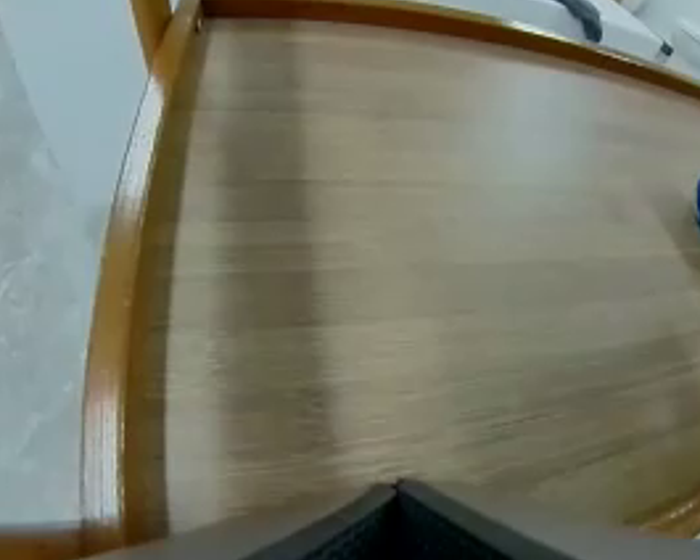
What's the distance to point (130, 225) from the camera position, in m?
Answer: About 0.125 m
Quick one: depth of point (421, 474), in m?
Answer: About 0.113 m
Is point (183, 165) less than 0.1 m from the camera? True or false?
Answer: False
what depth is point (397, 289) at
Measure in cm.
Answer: About 14.2 cm
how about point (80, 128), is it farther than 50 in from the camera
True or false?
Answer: False
